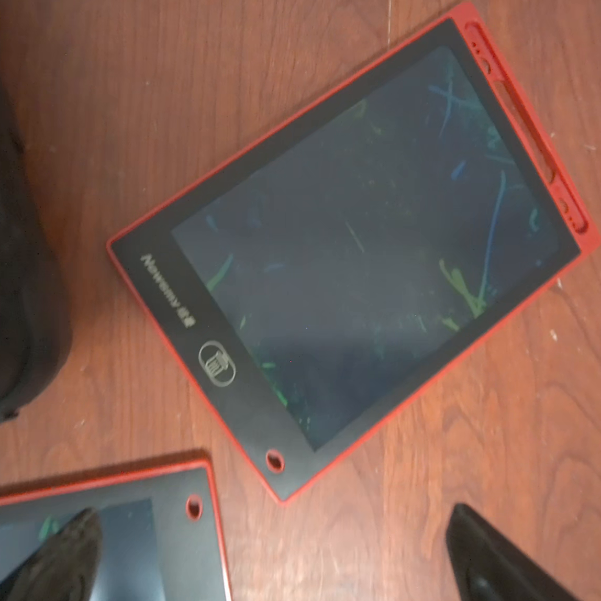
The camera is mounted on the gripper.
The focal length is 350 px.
- What's the distance from my viewpoint to the tilted tablet? A rough figure will do.
- 7 in.
- am I lined up on the tilted tablet to within 0.8 in
Answer yes or no.
- No.
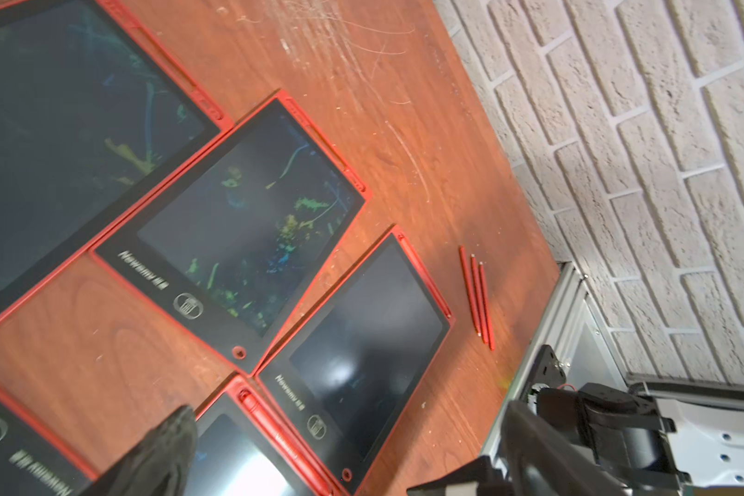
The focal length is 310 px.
- What's the distance from my viewpoint to the stylus at pixel (277,435)? A rough figure will do.
- 10 in.
